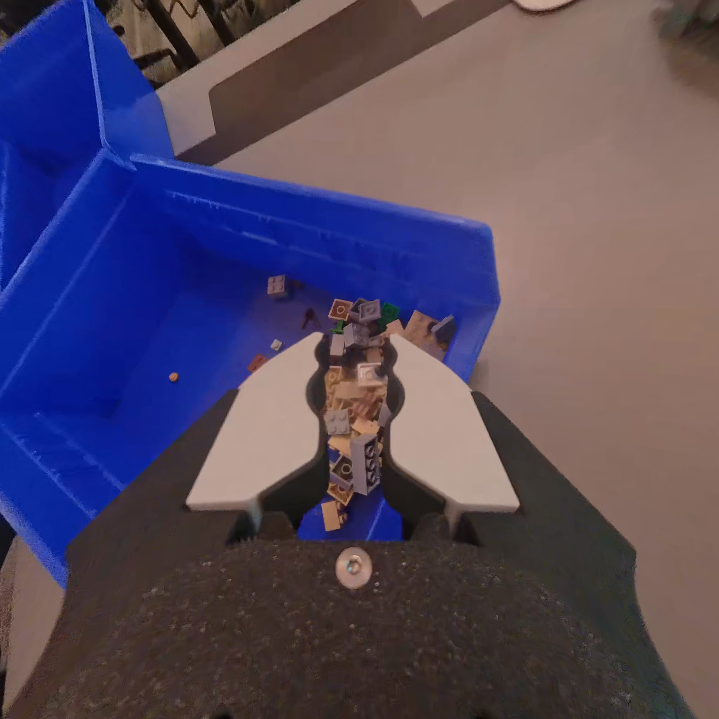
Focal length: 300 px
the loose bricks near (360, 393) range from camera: 20.1 centimeters.
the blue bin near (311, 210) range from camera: 16.5 centimeters.
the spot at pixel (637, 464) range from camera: 16.9 centimeters.
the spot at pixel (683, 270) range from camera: 18.8 centimeters.
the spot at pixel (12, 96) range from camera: 36.3 centimeters.
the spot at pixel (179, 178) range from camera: 20.2 centimeters.
